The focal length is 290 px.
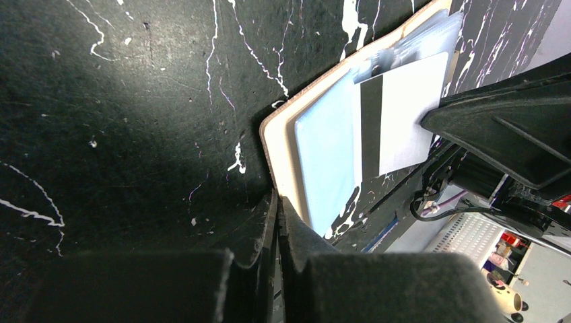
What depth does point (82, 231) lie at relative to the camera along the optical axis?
3.52 inches

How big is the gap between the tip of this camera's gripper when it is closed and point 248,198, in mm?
17

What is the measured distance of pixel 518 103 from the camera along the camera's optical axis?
15.1cm

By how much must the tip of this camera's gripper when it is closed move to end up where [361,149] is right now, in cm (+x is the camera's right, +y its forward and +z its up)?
(5.1, 2.5, 2.7)

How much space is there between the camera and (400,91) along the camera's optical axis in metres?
0.16

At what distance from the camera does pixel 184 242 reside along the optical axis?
0.12 meters

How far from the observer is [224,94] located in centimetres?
10.2

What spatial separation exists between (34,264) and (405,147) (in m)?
0.19

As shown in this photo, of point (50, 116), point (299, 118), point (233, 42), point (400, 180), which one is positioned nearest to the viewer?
point (50, 116)

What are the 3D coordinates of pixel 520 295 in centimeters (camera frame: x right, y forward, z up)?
(218.8, 262.2, -119.8)

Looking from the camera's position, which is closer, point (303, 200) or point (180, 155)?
point (180, 155)

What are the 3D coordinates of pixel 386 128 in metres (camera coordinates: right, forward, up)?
(0.063, 0.172, 0.021)

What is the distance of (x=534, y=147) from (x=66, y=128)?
223 mm

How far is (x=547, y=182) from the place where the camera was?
0.17m

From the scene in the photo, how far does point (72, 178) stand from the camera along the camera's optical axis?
8.0 centimetres

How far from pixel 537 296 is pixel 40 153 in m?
3.65

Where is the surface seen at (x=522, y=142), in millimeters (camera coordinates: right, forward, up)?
(141, 167, 13)

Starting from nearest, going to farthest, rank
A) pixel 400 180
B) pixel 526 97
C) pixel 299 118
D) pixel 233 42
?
pixel 233 42, pixel 299 118, pixel 526 97, pixel 400 180

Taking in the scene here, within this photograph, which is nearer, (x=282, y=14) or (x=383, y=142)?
(x=282, y=14)

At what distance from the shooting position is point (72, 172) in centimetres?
7.9

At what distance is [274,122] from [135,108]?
0.05 meters

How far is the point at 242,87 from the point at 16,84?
0.06 meters

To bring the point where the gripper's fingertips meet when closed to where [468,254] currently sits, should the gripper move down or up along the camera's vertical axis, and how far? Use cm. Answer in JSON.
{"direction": "down", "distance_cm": 18.1}

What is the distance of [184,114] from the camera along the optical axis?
9.5cm

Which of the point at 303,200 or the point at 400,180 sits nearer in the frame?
the point at 303,200

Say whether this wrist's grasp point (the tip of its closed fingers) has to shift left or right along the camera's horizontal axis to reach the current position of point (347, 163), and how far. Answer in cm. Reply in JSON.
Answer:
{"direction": "right", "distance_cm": 4.1}
